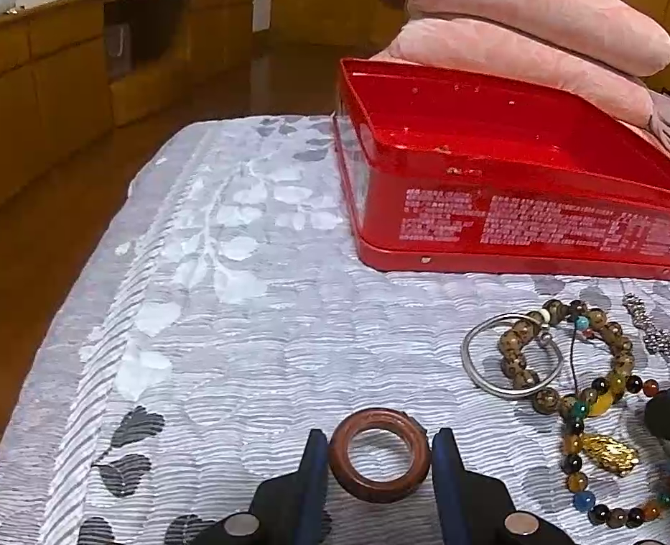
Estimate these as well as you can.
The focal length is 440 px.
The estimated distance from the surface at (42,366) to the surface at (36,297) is 0.95 m.
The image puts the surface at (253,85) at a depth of 2.22 m.
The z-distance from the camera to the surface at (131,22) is 1.65 m.
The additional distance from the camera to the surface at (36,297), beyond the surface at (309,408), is 0.74 m.
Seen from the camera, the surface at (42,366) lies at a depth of 0.16 m.
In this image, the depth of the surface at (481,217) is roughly 0.21 m.
